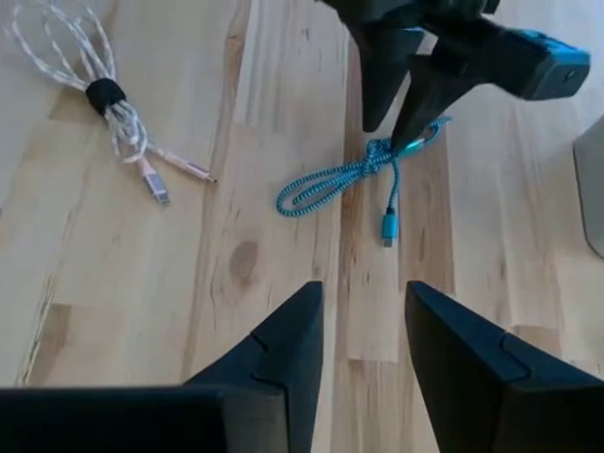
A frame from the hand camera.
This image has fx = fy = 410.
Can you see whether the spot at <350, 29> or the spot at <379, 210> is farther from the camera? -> Probably the spot at <379, 210>.
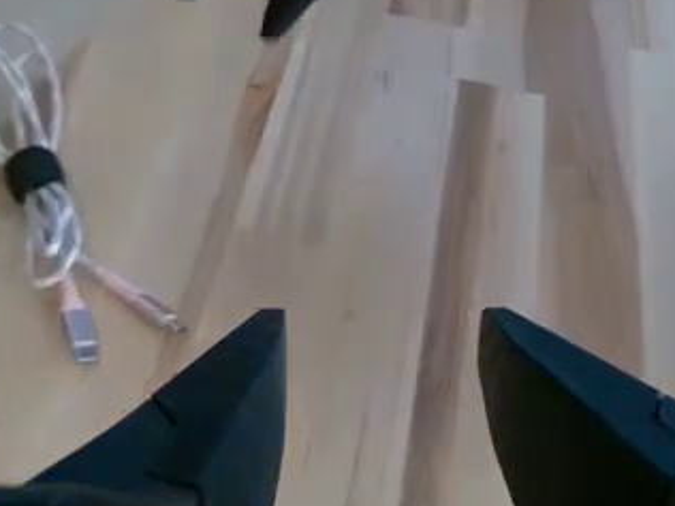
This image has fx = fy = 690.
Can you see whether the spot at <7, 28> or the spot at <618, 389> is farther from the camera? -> Probably the spot at <7, 28>.
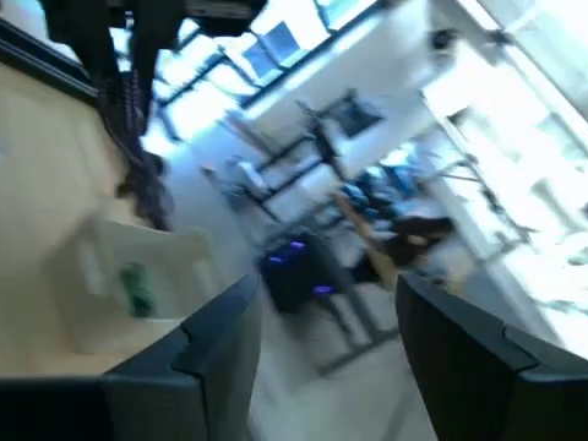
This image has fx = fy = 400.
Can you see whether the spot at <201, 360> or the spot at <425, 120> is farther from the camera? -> Probably the spot at <425, 120>.
